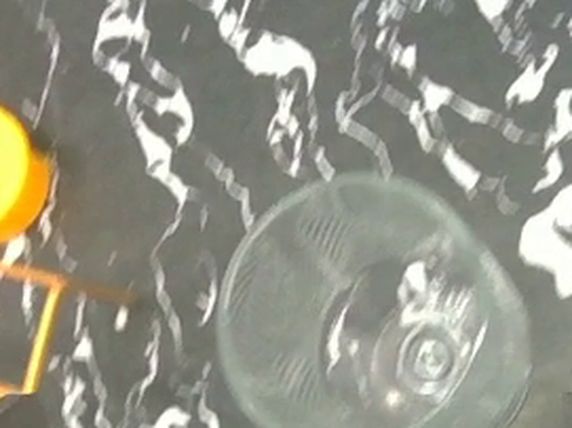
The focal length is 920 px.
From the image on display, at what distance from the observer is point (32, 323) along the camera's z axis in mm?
384

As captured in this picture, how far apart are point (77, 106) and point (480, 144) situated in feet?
0.58

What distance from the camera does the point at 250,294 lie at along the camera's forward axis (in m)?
0.23

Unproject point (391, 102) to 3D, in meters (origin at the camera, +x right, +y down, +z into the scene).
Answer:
(0.040, -0.042, 0.351)

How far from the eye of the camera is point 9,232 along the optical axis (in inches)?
15.54

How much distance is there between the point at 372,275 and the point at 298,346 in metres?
0.03

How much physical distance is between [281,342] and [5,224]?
7.68 inches

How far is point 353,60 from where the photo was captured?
36.2 cm

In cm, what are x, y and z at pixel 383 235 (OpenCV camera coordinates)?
(2.5, 0.6, 23.5)

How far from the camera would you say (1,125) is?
394mm

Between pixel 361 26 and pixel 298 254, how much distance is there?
158mm

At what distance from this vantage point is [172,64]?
0.39m

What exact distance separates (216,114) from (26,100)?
0.10m

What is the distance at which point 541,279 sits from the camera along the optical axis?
311 mm

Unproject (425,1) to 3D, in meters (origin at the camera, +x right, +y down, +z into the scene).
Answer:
(0.053, -0.081, 0.357)

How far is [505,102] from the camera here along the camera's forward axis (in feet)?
1.10

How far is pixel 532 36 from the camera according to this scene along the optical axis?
0.34 metres
